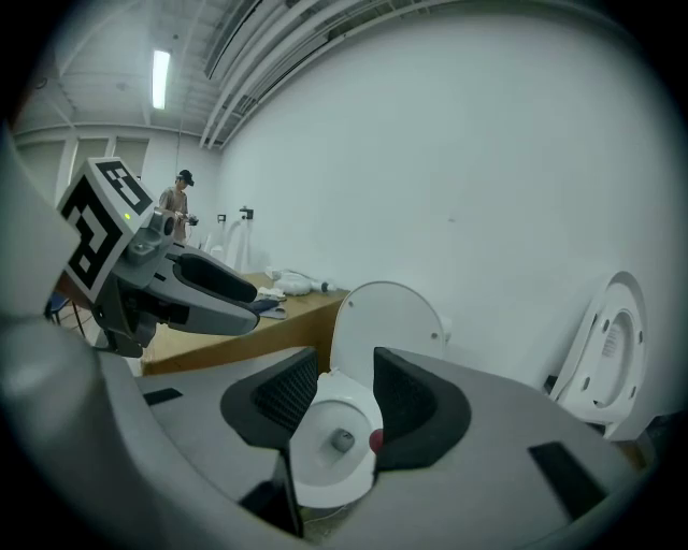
- more remote of the spot at (319, 414) and the spot at (254, 208): the spot at (254, 208)
- depth difference (the spot at (280, 215) farther than the spot at (363, 313)): 635 mm
- the spot at (361, 305) to the spot at (280, 215) dist: 994 mm
- distance from camera to the spot at (361, 305): 529 mm
- the spot at (278, 343) depth from viewpoint: 499 mm
- est. distance the spot at (319, 414) to the spot at (469, 289): 737 mm
